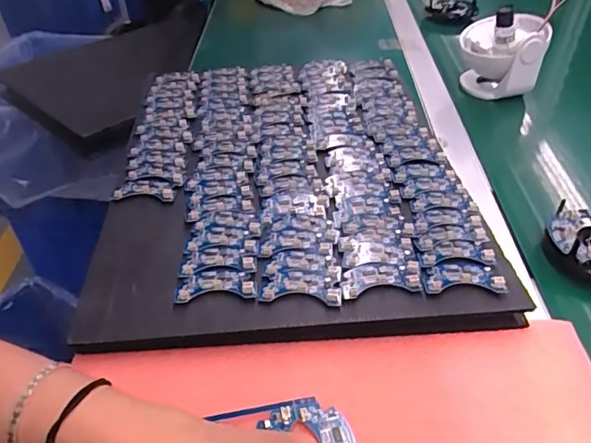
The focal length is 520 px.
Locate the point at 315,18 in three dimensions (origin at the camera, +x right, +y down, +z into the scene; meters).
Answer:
(0.041, -0.410, 1.050)

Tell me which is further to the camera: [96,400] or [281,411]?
[281,411]

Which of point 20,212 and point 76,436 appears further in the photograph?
point 20,212

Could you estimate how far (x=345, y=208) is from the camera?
19.86 inches

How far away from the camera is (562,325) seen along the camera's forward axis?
42.6cm

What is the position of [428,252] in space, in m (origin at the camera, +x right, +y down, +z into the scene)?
(0.116, 0.027, 0.455)

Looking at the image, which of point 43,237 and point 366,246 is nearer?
point 366,246

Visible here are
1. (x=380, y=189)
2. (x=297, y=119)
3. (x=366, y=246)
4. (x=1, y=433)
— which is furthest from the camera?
(x=297, y=119)

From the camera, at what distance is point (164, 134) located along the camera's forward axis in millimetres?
630

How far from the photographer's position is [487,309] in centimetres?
41.5

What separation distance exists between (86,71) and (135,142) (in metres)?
0.78

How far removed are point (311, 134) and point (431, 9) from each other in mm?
561

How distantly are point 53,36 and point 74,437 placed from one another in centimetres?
141.3

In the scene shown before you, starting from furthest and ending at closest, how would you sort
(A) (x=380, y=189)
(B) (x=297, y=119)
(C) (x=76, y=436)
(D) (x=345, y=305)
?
1. (B) (x=297, y=119)
2. (A) (x=380, y=189)
3. (D) (x=345, y=305)
4. (C) (x=76, y=436)

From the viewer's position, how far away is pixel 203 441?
29.1 cm

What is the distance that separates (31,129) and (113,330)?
84.1cm

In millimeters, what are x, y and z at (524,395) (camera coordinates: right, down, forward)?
(166, 127, 377)

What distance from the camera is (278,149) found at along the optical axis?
23.58 inches

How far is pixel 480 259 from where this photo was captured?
0.45 metres

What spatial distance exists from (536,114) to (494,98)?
3.080 ft

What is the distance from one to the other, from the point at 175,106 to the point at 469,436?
52.4 centimetres

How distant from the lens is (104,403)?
0.31 metres

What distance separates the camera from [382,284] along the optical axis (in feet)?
1.40
